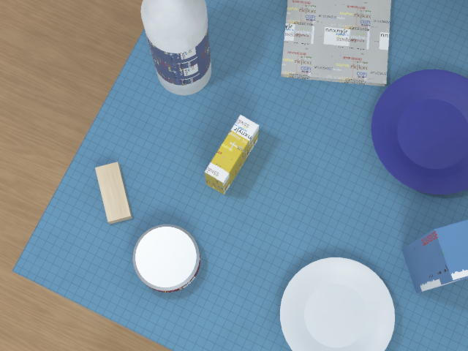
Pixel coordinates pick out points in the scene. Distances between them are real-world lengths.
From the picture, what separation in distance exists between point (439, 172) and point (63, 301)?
96.0cm

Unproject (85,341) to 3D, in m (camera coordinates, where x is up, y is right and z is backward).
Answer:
(-0.359, -0.321, -1.646)

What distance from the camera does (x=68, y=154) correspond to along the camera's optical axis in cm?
174.3

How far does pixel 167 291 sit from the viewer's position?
96.4 cm

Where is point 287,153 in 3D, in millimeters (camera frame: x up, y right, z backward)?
(29, 73, -1029)

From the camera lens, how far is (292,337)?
0.956m

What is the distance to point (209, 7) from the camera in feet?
3.537

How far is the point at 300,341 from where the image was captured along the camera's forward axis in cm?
95.8

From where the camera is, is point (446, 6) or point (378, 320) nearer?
point (378, 320)

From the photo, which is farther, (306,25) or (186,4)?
(306,25)

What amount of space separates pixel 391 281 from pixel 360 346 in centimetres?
9.5

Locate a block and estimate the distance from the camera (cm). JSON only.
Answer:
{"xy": [113, 193], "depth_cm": 99.9}

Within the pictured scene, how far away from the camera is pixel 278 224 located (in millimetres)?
1006

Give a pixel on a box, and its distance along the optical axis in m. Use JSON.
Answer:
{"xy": [232, 154], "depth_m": 0.952}

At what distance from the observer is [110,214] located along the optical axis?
3.258ft

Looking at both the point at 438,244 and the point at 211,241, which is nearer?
the point at 438,244

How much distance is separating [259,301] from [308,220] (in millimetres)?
125

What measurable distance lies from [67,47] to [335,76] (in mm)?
943

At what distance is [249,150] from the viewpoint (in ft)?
3.313
